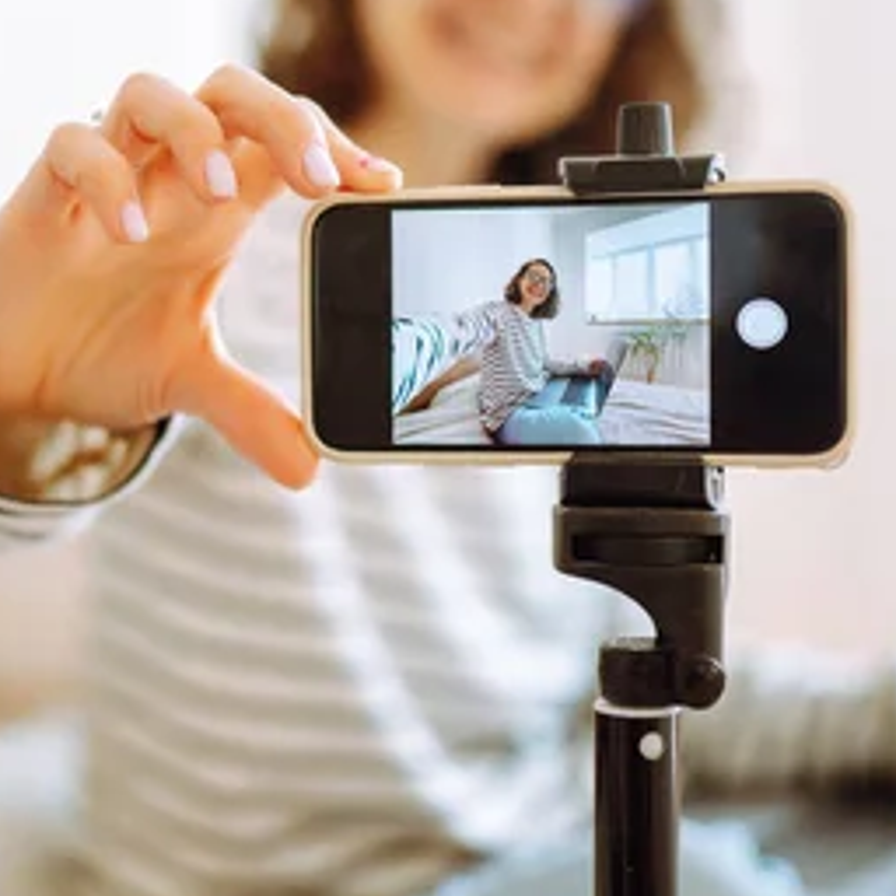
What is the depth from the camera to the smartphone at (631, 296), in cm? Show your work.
Opposite edges: (303, 323), (849, 323)
True size parallel to the image plane ≈ 14.1 cm
Size in the image = 849 − 303 = 546 px
Focal length ≈ 1870 px
Depth = focal length × true size ÷ size in the image = 1870 × 14.1 ÷ 546 = 48.3 cm
